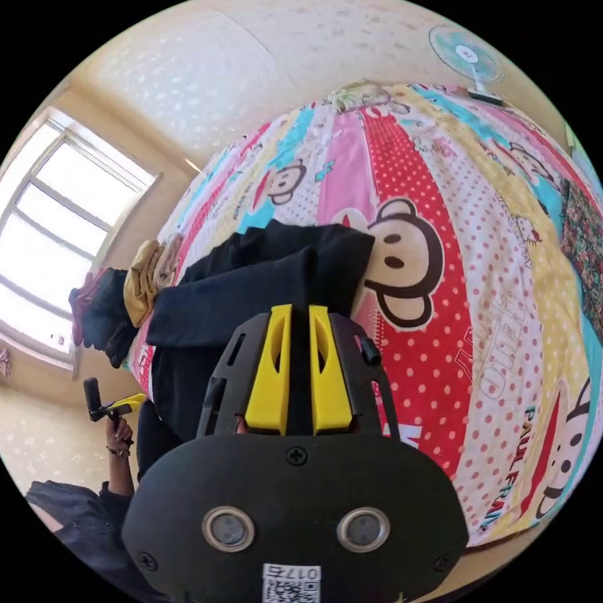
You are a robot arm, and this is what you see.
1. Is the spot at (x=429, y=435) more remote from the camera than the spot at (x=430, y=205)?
no
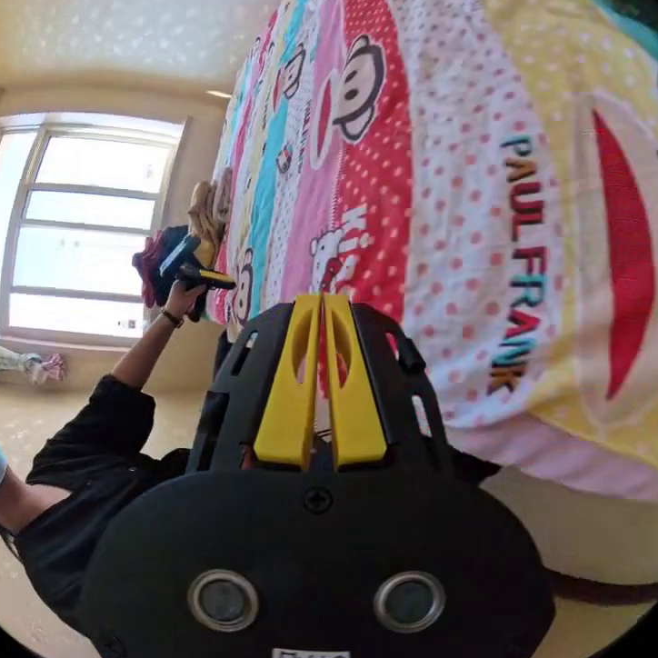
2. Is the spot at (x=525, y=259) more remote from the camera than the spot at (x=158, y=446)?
no
